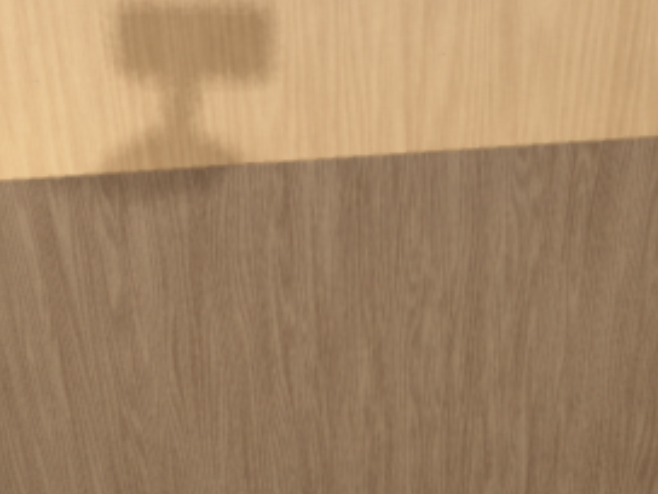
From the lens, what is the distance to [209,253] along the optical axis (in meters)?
1.420

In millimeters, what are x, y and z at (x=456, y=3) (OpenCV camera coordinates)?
(64, -124, 440)

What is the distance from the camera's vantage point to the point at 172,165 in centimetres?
46.4

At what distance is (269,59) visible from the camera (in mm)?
443

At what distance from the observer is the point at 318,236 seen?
1.423 metres

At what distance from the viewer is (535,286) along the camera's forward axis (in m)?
1.498

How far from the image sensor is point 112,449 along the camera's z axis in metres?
1.573

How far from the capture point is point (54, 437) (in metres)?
1.552

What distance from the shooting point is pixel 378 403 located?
1575mm

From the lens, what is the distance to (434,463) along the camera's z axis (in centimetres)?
164.3
